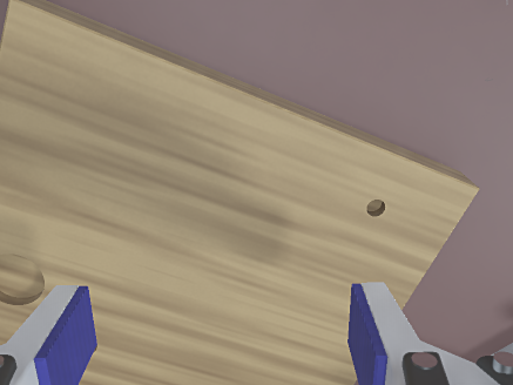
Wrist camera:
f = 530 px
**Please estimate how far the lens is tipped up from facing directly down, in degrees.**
23°

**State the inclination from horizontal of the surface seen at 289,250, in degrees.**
0°

